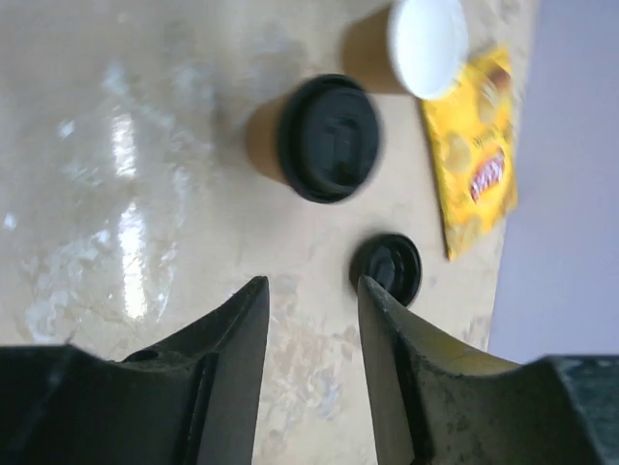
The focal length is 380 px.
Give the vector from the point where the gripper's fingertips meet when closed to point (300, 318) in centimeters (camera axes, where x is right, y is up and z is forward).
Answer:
(-1.7, -6.6, 25.4)

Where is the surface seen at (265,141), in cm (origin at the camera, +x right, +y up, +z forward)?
(-3.6, 6.7, 26.6)

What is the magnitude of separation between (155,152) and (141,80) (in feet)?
0.167

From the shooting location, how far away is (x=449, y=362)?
67 mm

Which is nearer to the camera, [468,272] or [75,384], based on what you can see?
[75,384]

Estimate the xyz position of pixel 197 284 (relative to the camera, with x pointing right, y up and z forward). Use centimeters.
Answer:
(-10.3, -4.0, 32.9)

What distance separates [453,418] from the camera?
0.181 feet

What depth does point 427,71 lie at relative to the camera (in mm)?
316

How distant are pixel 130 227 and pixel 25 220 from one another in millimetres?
64

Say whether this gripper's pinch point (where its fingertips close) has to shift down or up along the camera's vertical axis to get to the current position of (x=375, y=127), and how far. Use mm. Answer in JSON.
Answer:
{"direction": "up", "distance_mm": 96}

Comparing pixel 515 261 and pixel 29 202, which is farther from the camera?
pixel 515 261

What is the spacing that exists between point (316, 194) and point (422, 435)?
20.7 cm

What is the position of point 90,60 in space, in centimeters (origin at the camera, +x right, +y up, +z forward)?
(-15.2, 11.9, 25.2)

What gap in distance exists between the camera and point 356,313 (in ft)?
1.486

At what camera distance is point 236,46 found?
1.007 feet

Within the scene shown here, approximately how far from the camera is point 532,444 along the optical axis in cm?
3.8

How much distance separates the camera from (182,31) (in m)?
0.281

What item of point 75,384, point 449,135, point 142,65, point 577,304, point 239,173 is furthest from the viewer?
point 577,304

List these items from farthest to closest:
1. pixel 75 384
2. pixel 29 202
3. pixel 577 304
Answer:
1. pixel 577 304
2. pixel 29 202
3. pixel 75 384

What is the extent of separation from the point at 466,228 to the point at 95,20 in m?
0.456

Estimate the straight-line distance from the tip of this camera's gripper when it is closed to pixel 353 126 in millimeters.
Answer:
146

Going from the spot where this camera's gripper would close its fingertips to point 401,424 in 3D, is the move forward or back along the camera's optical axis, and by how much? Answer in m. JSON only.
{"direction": "back", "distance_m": 0.072}

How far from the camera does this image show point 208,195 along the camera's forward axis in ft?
1.046

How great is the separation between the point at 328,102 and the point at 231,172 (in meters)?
0.120

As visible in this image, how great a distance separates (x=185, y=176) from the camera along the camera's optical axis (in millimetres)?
304

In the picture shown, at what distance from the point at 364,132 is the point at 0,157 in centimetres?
23.4

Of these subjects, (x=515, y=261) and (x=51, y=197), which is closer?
(x=51, y=197)
